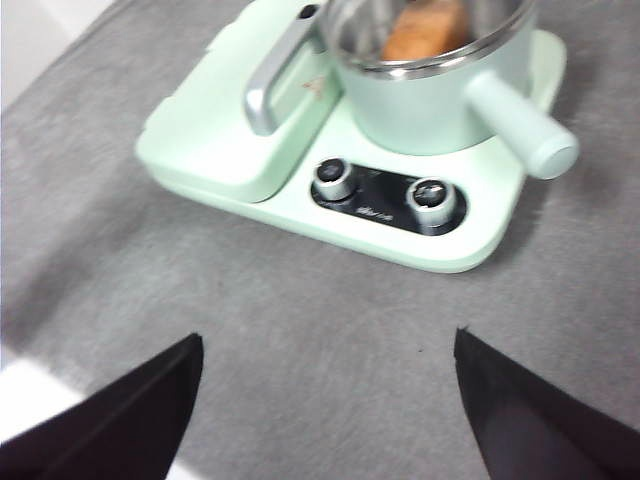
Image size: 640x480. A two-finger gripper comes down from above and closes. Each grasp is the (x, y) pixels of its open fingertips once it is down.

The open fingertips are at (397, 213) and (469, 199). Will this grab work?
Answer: Yes

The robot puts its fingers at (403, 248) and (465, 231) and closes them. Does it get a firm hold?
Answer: No

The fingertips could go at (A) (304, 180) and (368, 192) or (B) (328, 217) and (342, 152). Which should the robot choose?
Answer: A

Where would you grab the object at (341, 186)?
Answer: [[310, 166], [364, 202]]

